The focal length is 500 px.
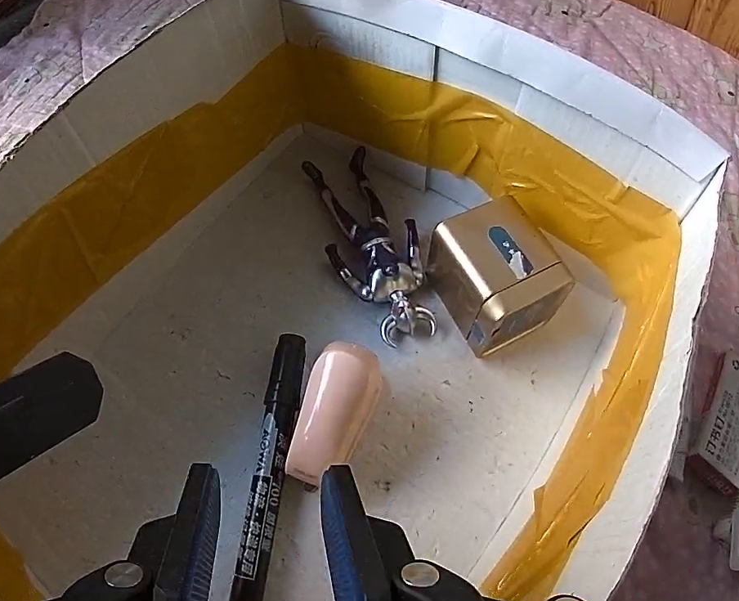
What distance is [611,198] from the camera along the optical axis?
0.683 ft

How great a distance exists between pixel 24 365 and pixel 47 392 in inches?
5.45

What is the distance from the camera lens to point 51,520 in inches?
7.63

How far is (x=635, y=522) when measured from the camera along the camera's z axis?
97 mm

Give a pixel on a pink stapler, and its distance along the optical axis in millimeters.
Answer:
[336, 415], 189 millimeters

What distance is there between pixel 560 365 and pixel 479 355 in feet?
0.144

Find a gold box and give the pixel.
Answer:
[498,278]

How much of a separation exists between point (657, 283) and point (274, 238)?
7.68 inches

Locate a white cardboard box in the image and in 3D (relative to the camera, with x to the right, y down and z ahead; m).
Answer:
(495, 33), at (0.056, -0.108, 0.181)

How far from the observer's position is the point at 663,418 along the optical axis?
0.119 metres

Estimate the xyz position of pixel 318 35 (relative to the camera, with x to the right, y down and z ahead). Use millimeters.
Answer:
(-20, -137, 234)

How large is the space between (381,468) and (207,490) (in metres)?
0.125

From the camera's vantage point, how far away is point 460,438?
22.1 centimetres

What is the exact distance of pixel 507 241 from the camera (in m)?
0.216

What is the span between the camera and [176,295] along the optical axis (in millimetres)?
254

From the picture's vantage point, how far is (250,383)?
0.759ft

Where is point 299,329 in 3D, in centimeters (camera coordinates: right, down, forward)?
(-3.4, 1.4, 24.5)

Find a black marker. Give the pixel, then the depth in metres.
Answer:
(270, 473), 0.200 metres

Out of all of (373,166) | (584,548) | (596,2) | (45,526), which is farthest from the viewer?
(596,2)

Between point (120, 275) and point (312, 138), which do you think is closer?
point (120, 275)

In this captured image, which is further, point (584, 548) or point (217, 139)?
point (217, 139)
